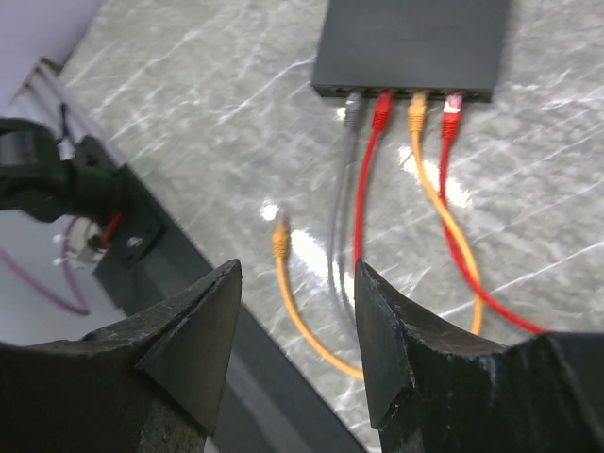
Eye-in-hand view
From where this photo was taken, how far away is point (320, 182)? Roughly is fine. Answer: about 36 cm
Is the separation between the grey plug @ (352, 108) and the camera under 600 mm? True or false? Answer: true
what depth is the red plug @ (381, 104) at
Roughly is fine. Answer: about 33 cm
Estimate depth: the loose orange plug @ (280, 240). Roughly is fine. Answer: about 35 cm
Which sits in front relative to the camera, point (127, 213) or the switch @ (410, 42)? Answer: the switch @ (410, 42)
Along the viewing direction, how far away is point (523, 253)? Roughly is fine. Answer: about 28 cm
